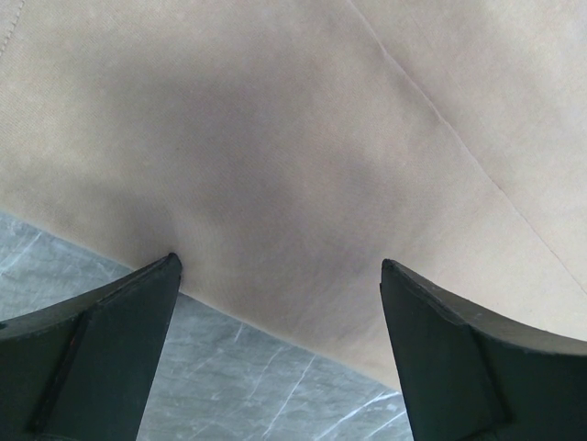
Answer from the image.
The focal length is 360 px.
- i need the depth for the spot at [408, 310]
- approx. 11.3 centimeters
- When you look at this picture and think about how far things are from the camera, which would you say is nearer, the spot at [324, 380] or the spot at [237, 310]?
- the spot at [237, 310]
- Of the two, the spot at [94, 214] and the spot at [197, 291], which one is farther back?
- the spot at [197, 291]
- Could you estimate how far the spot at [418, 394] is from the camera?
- approx. 10.4 centimeters
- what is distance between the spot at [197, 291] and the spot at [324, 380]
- approx. 9.6 centimeters
